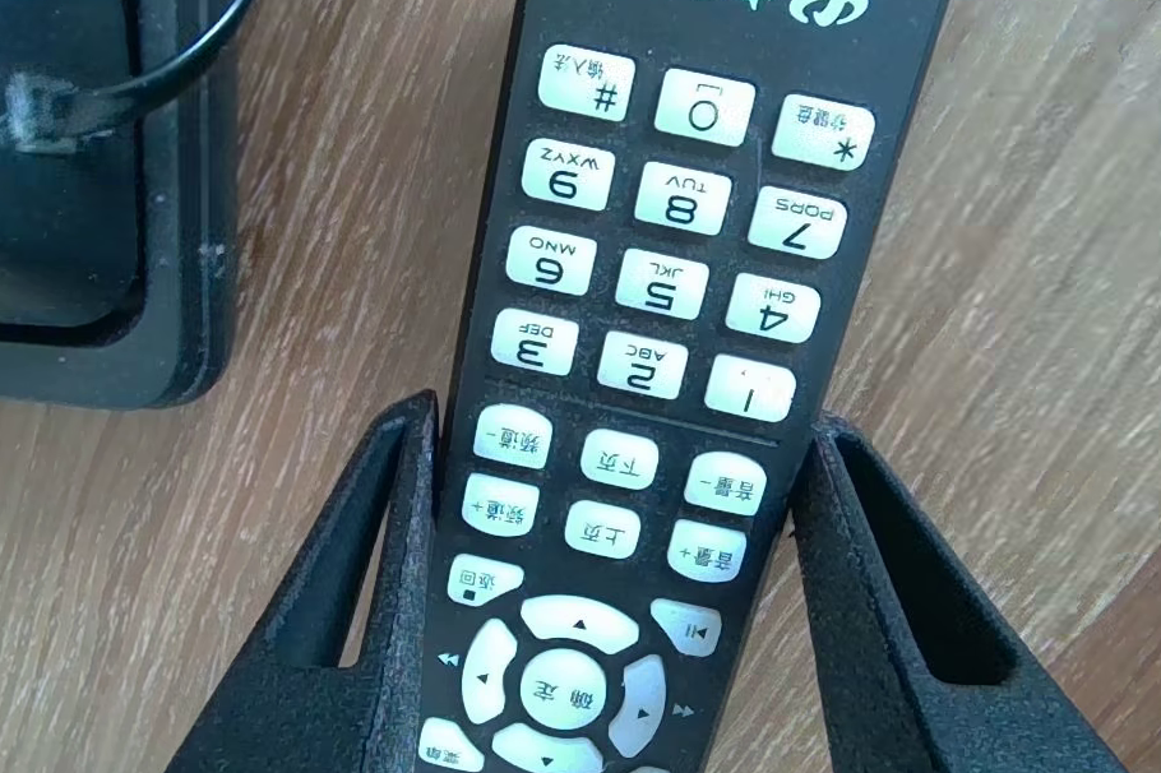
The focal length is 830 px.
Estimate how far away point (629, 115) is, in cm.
10.1
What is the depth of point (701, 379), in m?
0.106
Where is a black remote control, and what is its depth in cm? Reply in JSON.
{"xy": [707, 97], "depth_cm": 9.9}
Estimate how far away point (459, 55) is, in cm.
13.8
